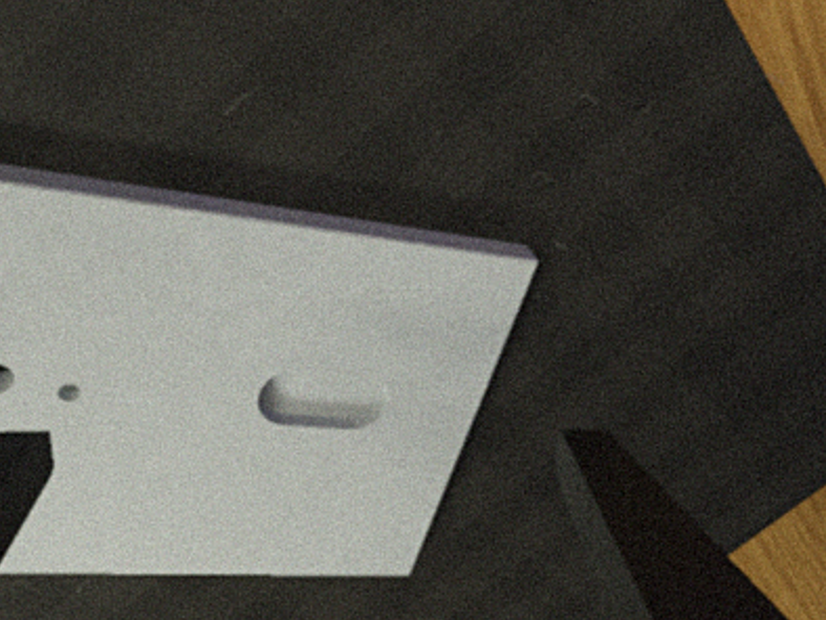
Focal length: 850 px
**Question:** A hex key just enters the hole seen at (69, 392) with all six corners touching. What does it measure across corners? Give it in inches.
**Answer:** 0.2

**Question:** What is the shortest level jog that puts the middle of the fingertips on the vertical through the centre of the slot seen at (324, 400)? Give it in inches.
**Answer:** 2.1

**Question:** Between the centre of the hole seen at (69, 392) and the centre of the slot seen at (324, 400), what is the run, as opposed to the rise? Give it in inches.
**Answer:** 2.4

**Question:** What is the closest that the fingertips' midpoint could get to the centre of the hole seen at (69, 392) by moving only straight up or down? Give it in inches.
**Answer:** 2.2

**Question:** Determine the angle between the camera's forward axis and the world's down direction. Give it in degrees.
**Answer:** 37

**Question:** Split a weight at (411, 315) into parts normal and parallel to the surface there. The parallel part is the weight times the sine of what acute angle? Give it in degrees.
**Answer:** 0

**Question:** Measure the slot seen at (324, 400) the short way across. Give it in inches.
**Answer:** 0.7

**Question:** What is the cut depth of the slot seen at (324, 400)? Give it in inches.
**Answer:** 0.2

